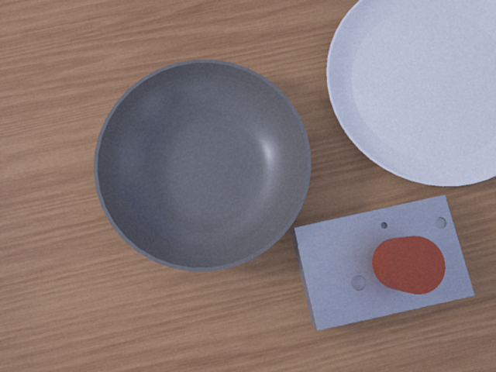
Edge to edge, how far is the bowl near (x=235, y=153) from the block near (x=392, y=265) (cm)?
0.9 cm

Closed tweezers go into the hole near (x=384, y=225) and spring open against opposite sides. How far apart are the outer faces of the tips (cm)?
0.5 cm

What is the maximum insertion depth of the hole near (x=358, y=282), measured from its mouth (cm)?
0.4 cm

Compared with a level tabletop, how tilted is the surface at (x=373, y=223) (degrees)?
0°

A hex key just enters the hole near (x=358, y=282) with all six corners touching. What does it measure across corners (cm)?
1.2 cm

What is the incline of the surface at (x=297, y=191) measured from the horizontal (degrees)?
63°

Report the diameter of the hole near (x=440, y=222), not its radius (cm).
0.9 cm

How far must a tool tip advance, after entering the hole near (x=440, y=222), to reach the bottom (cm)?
0.3 cm

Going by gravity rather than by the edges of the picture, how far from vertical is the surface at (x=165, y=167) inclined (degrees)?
88°

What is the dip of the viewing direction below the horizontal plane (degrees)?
80°

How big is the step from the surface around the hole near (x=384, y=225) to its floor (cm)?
0.6 cm

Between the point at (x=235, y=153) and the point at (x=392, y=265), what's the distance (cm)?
16.0 cm

